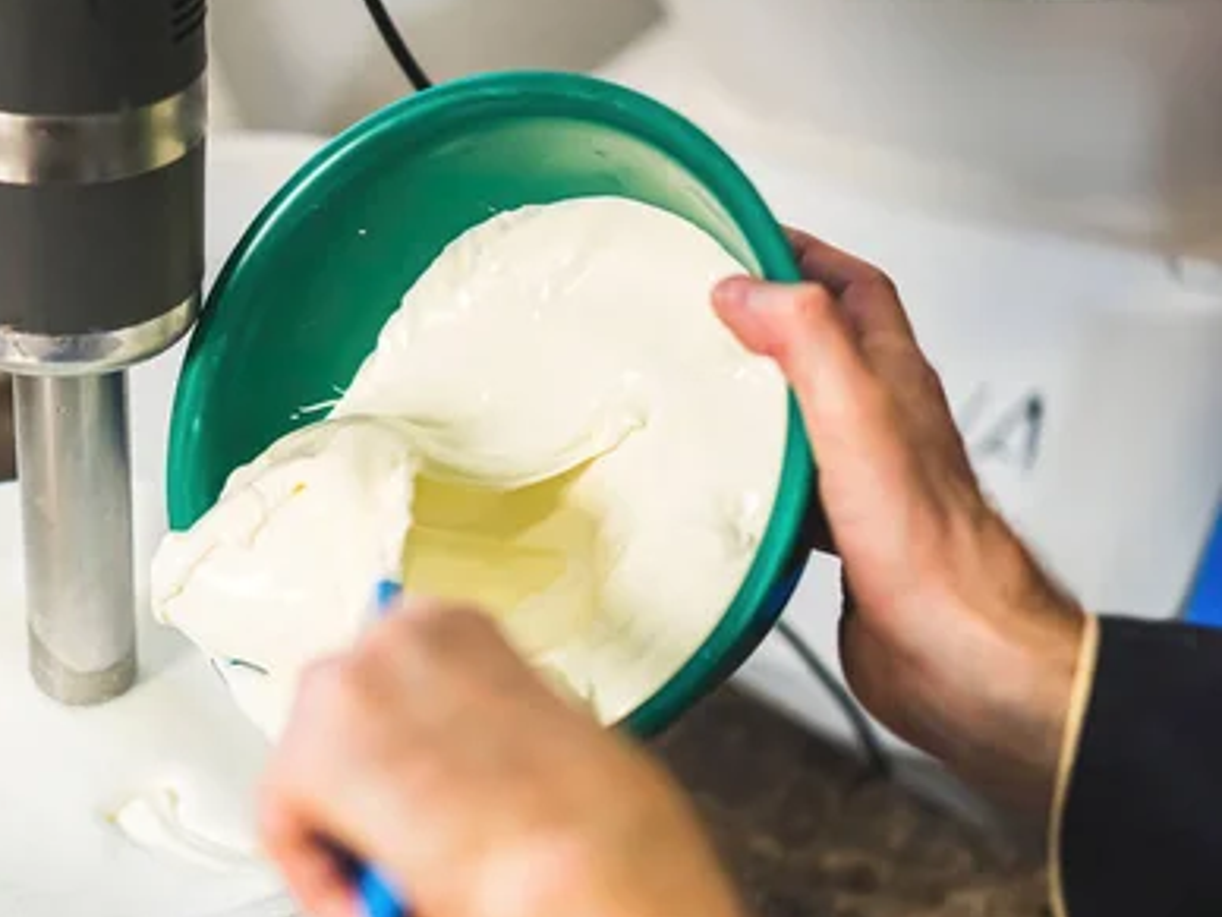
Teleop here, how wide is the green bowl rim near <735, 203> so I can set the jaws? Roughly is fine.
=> 23 centimeters
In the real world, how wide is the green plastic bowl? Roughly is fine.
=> 25 centimeters
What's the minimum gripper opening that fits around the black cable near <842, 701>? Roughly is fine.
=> 1 centimeter
